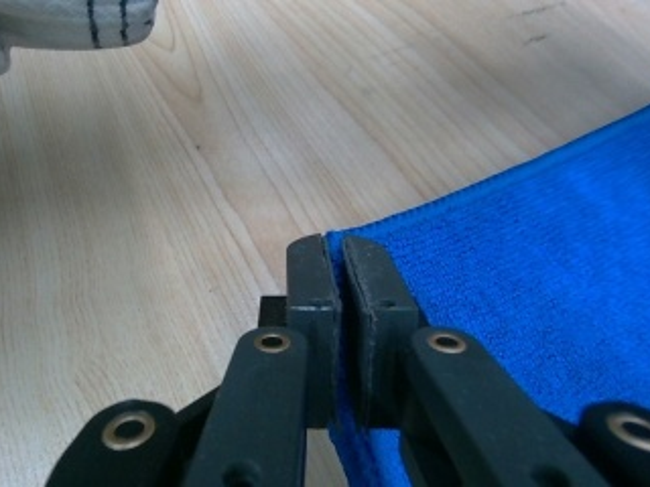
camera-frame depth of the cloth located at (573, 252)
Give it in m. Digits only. 0.155
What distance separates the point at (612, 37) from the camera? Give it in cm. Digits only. 24.0
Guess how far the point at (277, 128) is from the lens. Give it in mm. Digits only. 187
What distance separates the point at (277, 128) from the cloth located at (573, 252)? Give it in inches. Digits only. 4.8
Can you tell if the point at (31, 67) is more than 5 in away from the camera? yes
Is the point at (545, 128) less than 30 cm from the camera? yes
